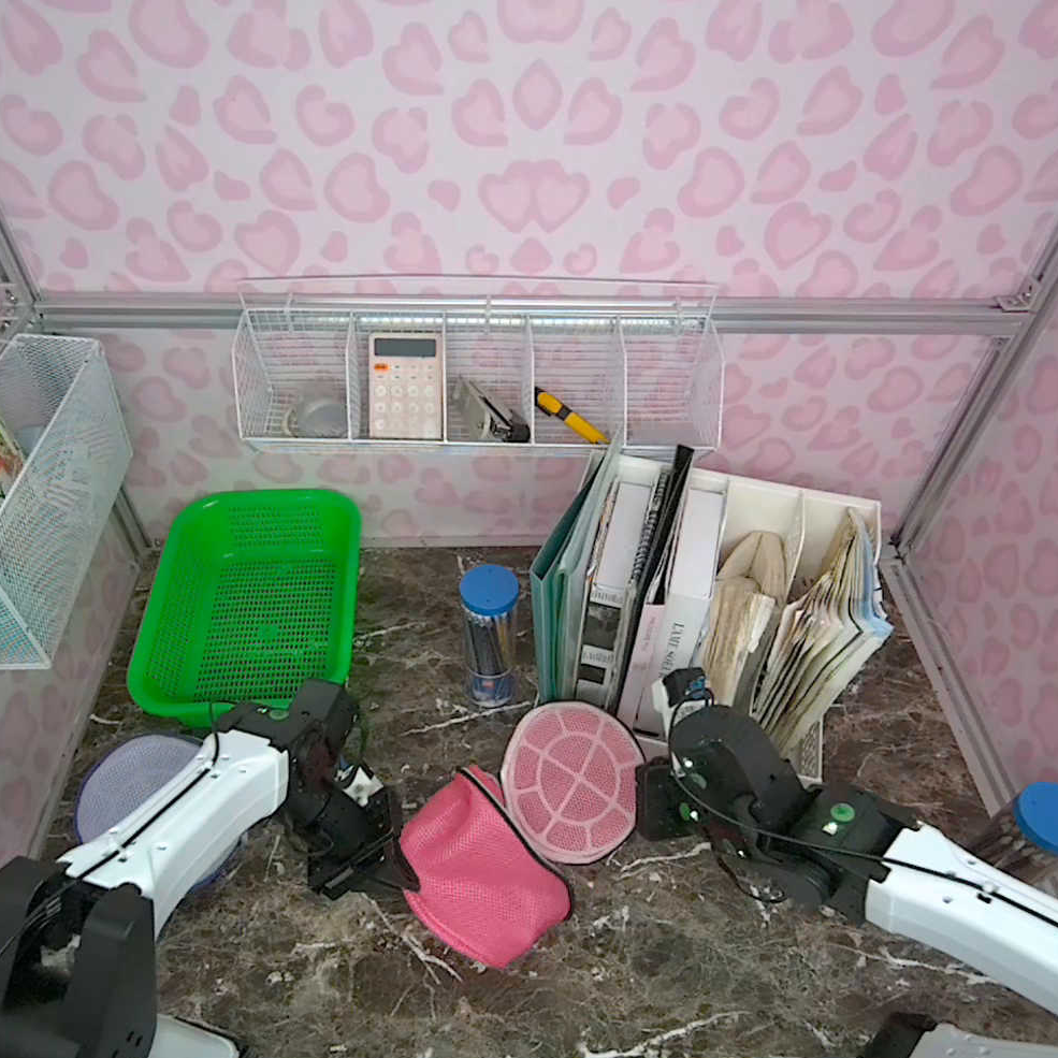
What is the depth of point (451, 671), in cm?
108.5
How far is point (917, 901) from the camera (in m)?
0.506
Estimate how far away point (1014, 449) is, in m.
1.037
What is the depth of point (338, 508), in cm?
117.8
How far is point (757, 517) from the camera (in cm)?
94.0
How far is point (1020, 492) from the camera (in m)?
1.026
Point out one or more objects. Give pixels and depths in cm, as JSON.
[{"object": "clear tape roll", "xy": [315, 417], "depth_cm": 94.5}, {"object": "white calculator", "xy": [404, 373], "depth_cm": 96.1}, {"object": "yellow black utility knife", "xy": [545, 401], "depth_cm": 100.4}, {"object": "green folder", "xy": [560, 569], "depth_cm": 76.4}, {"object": "blue lid pencil jar", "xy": [490, 593], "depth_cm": 90.7}]
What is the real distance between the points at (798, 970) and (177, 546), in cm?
93.2
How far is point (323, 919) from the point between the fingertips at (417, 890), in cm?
14.2
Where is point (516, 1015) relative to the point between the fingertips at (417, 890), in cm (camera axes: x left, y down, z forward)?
-9.9, 13.1, 1.4
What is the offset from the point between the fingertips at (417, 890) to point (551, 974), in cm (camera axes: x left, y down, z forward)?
-13.7, 10.1, 3.8
